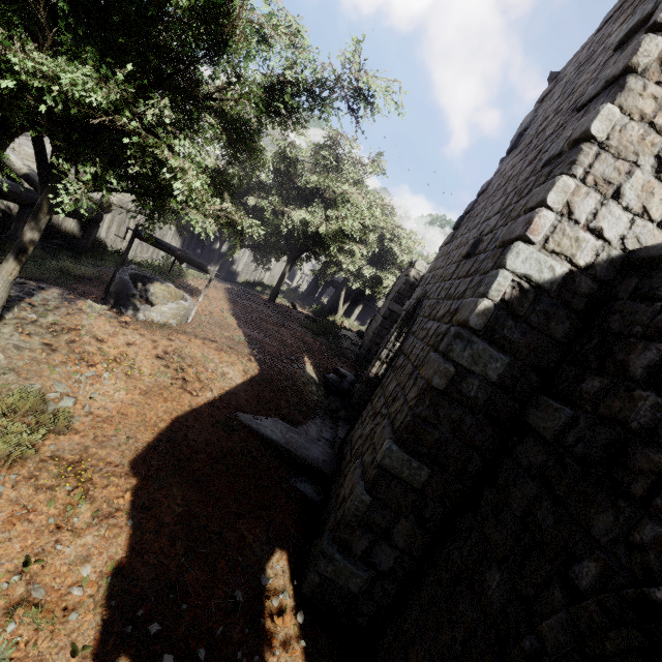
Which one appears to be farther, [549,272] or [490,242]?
[490,242]

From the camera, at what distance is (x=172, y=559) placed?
3.94 metres

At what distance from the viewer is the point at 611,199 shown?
377 cm

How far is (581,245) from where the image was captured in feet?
12.6

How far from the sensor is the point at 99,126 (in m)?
4.87

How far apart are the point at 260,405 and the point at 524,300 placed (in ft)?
18.2

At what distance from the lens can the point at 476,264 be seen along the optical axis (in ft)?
17.0

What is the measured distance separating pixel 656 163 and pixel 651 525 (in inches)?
150

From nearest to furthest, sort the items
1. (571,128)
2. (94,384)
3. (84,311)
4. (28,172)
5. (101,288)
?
(571,128) < (94,384) < (84,311) < (101,288) < (28,172)

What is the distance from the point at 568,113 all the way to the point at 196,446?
7.74m

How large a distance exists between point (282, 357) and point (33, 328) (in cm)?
565

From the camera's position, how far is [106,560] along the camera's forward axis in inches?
144

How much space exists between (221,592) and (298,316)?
13296 mm

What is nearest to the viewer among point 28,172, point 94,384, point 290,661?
point 290,661

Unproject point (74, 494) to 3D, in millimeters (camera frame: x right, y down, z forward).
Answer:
(-3061, 1960, 3957)

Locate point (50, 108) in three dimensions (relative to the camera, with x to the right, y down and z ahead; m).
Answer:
(-3.45, -2.74, 4.07)

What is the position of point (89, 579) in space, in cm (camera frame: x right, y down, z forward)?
(-252, 260, 346)

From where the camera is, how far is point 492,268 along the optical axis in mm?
4324

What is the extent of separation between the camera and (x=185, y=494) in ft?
15.2

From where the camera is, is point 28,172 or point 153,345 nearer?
point 153,345

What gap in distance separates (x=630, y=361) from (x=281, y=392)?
22.3ft

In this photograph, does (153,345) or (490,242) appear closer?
(490,242)

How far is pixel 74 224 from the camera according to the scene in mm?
14133
